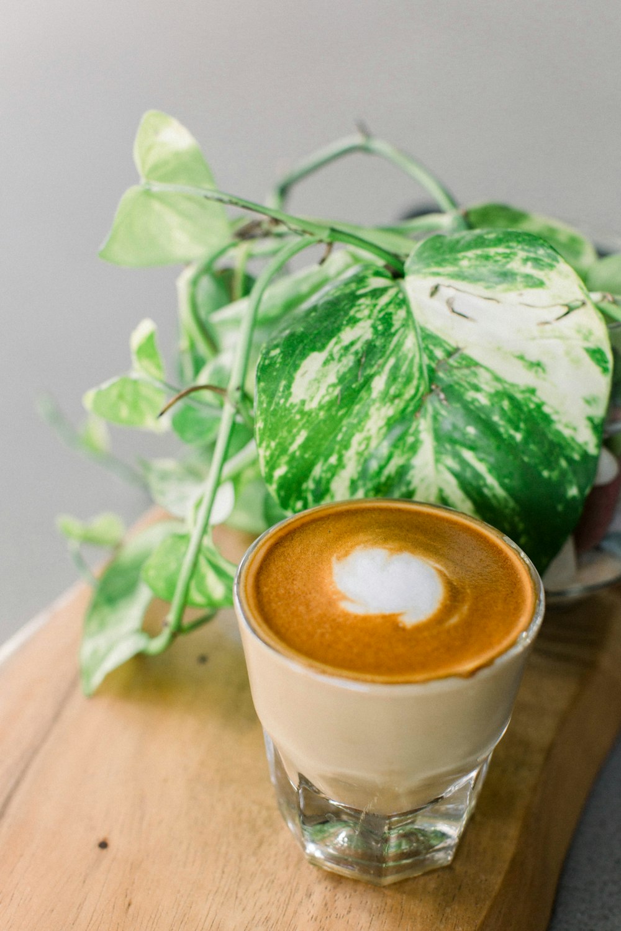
What length does the coffee in glass at x=382, y=675 have?
9.4 cm
check: width of the large green and white leaf at x=443, y=387 < 20 cm? (Y/N)
Y
Looking at the picture, what's the actual width of the coffee in glass at x=382, y=675?
6.7 cm
Which is the far one, the green vine stem at x=223, y=444 or the glass cup at x=380, y=750?
the green vine stem
